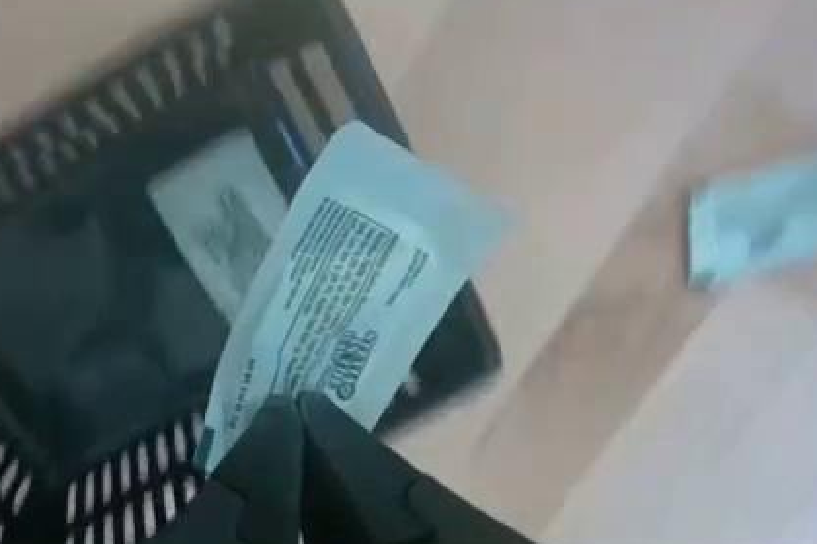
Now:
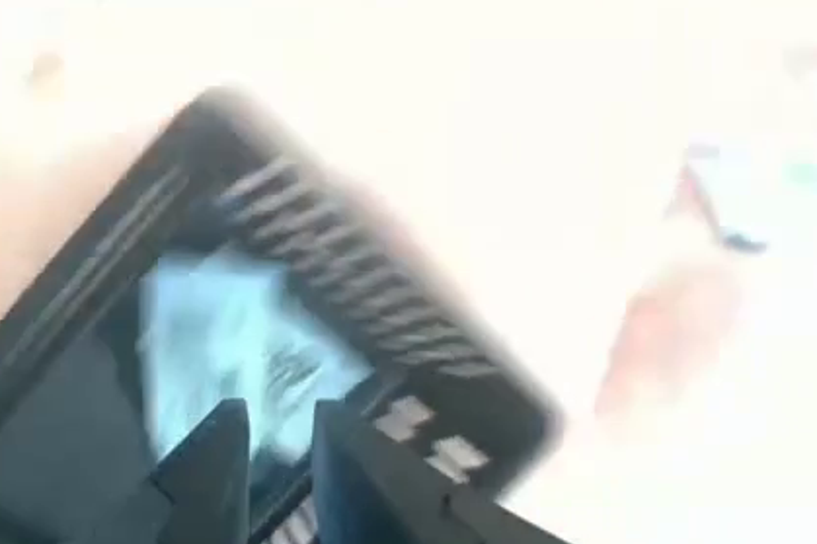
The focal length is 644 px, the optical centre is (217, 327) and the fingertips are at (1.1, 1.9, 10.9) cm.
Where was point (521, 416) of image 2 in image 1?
[466, 353]
